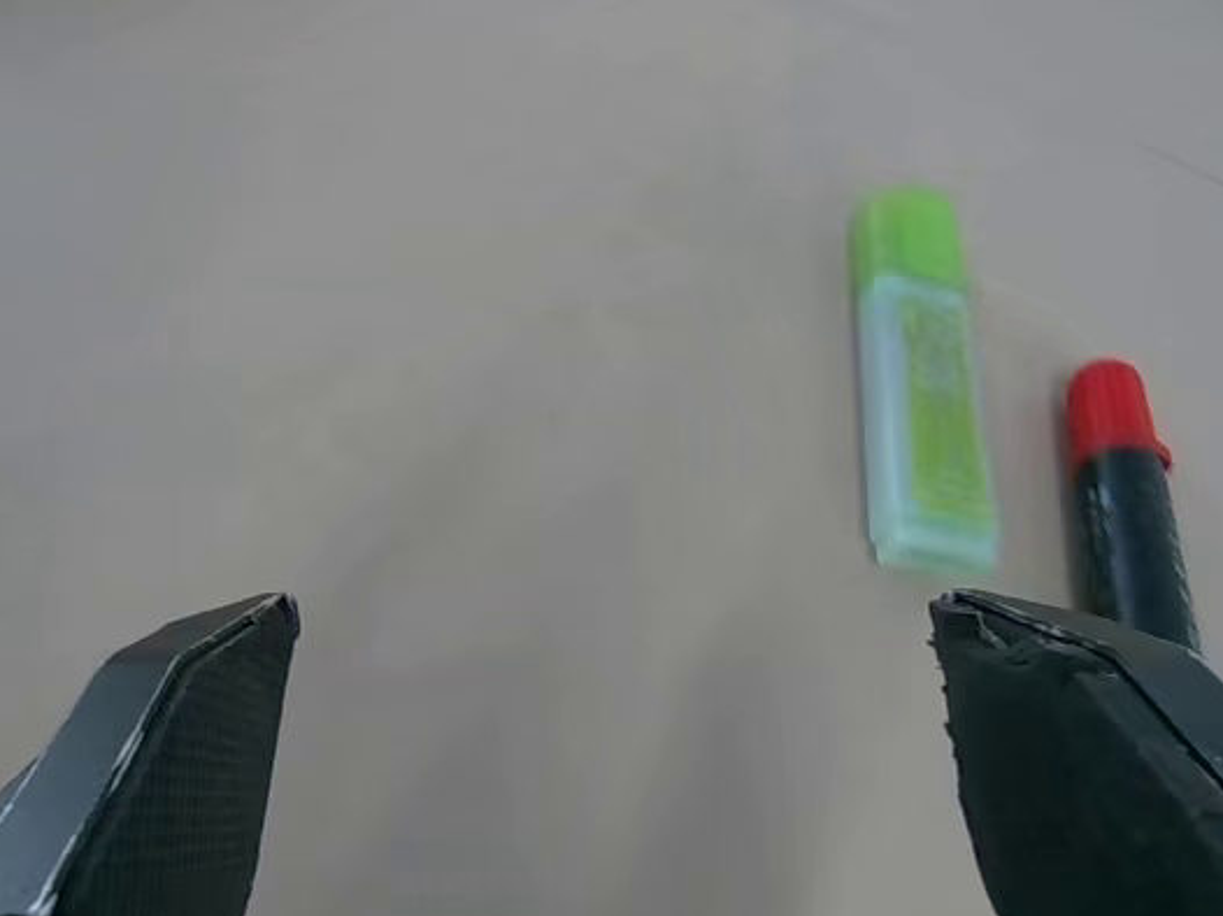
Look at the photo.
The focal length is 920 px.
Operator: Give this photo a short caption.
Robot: Two capped items near a robot gripper
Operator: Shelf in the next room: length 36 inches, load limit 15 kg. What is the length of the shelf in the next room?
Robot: 36 inches
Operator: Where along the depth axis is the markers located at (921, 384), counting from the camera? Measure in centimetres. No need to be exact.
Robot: 22 centimetres
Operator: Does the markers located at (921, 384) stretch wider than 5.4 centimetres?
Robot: No
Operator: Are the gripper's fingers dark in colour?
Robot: Yes, they are.
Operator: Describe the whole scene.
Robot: Two dark gripper fingers reach in from the bottom corners over a plain grey surface. On the right lie a flat, pale item with a green cap and label, and a black marker-like item with a red cap. The rest of the surface is mostly empty.
